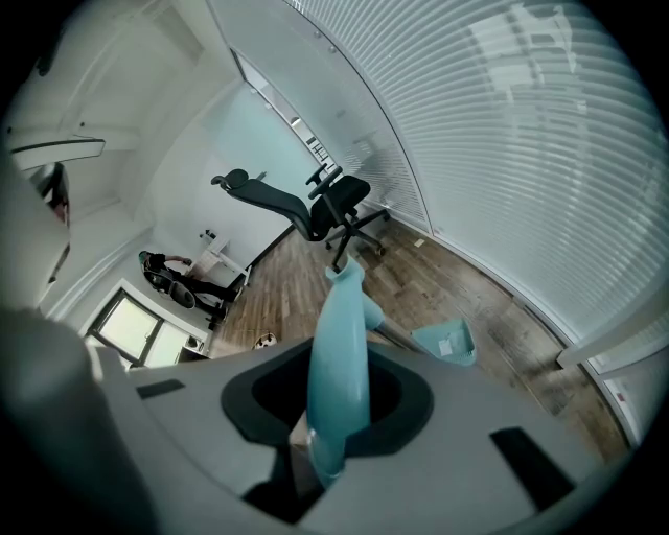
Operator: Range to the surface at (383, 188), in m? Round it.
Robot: 1.11 meters
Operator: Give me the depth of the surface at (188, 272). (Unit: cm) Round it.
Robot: 201 centimeters
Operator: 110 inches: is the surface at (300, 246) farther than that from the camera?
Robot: no
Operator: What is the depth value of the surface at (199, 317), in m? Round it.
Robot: 2.24 meters
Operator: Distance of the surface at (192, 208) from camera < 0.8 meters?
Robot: no
